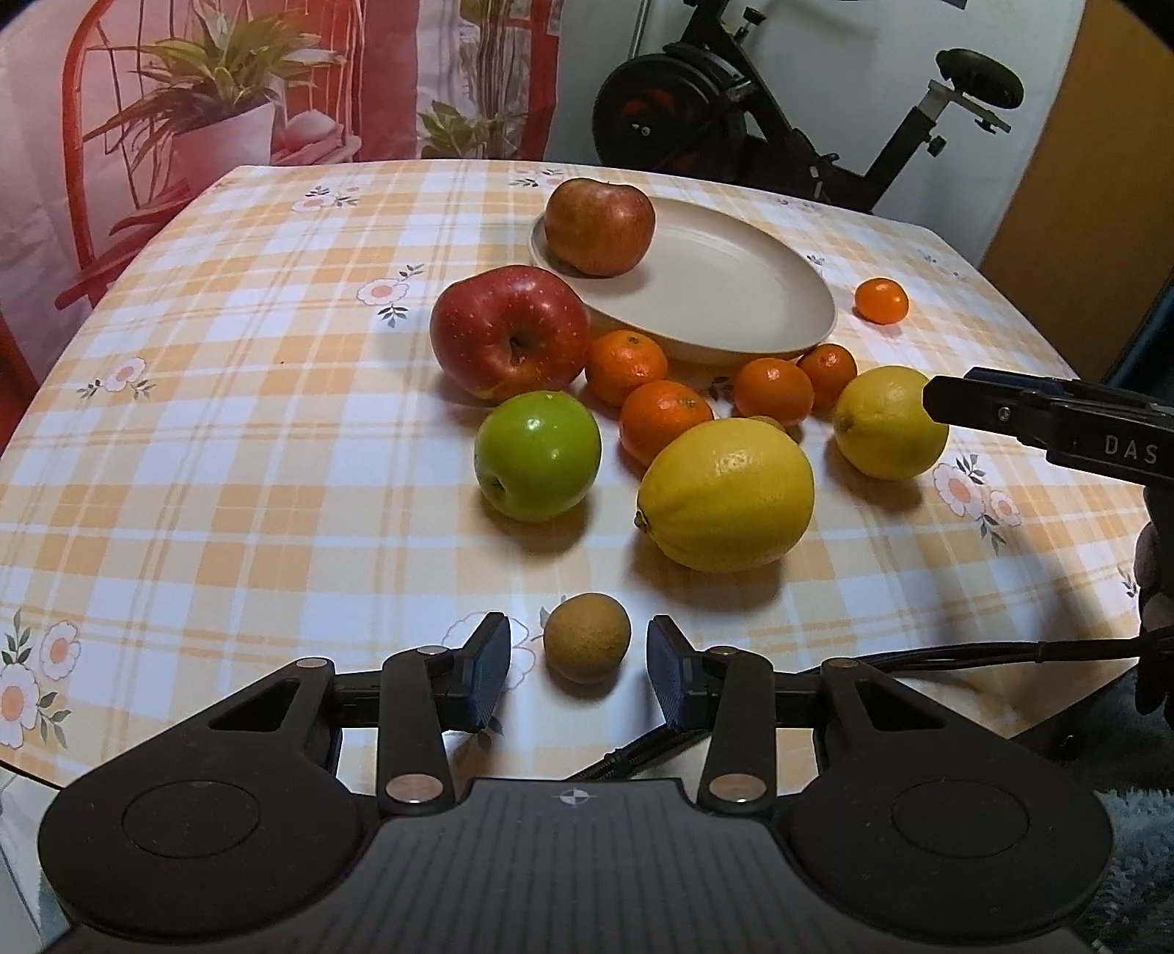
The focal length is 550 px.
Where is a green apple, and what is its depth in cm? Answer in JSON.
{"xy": [538, 456], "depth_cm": 18.1}
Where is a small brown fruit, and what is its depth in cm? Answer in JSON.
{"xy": [588, 637], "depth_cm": 14.9}
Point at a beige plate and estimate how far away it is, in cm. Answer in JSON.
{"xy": [734, 294], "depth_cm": 33.2}
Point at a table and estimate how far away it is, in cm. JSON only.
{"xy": [221, 456], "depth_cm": 21.0}
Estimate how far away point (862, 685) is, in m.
0.085
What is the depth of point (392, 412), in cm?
23.7
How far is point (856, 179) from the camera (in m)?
0.982
